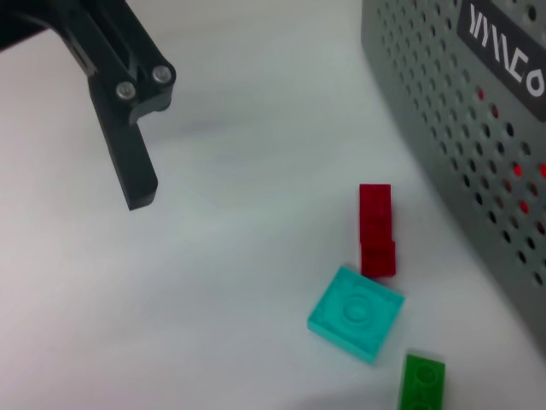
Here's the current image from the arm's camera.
how far is it point [174, 348] to point [129, 231]
[A] 22.9 cm [B] 41.4 cm [C] 12.7 cm [D] 7.0 cm
Answer: D
What's the distance between point [184, 287] and point [451, 214]?
[A] 13.2 cm [B] 120.9 cm [C] 27.6 cm [D] 57.8 cm
Answer: A
How far is point [451, 214] from where the picture was taken?
[A] 48.0 cm [B] 24.9 cm
Answer: B
I'm trying to figure out how much farther back point [281, 128] is than point [174, 348]. Any idea?
[A] 7.5 cm [B] 4.4 cm [C] 2.5 cm
Answer: A
Camera distance of point [342, 358]?
[A] 14.2 cm [B] 22.2 cm
Answer: B
Give me the depth of point [184, 287].
[A] 24.6 cm [B] 52.3 cm [C] 11.6 cm
Answer: A
